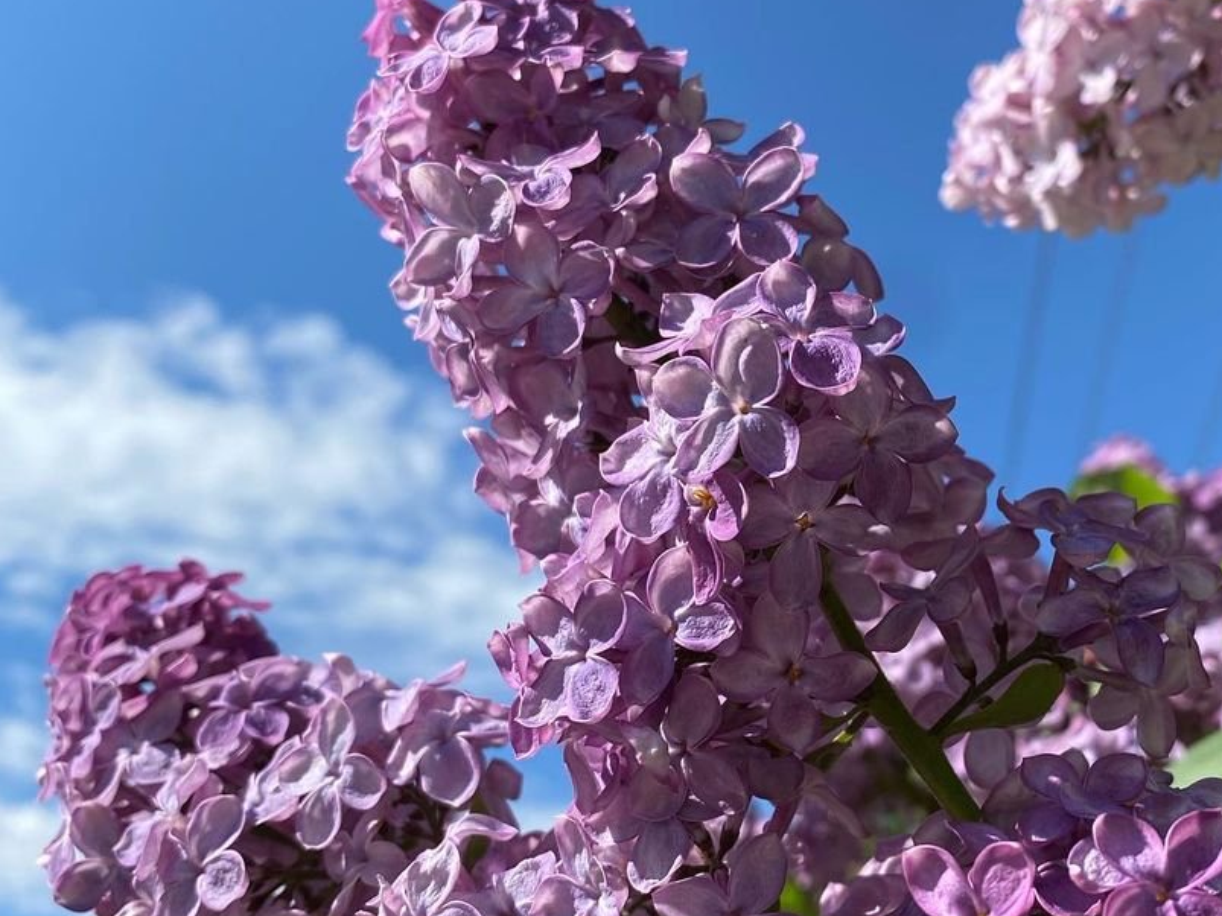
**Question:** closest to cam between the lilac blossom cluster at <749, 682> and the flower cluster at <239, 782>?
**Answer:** lilac blossom cluster

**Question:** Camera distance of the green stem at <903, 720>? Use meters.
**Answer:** 0.257

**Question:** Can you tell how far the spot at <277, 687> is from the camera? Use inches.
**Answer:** 11.4

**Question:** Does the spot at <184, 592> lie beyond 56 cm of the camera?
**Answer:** no

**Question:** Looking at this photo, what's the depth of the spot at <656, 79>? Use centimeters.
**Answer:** 29.2

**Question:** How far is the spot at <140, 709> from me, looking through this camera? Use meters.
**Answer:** 0.295

